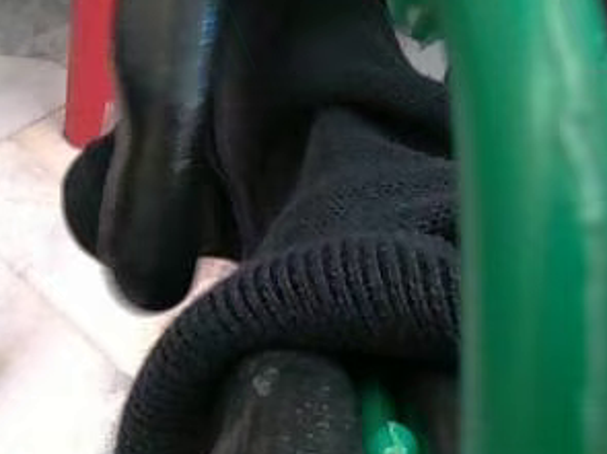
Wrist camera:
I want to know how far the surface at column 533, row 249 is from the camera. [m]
0.055 meters
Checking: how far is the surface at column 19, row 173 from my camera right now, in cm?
113.9 centimeters
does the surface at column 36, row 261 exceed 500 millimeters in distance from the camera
yes
